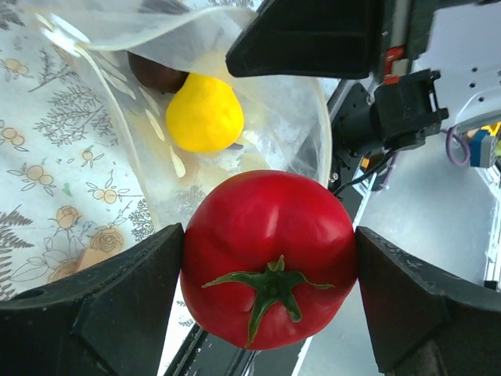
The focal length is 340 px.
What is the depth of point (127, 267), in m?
0.094
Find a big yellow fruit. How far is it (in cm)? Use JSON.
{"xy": [205, 111], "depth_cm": 29.1}
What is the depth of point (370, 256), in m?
0.123
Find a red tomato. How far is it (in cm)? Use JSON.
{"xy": [269, 265], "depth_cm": 12.3}
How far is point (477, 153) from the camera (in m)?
0.723
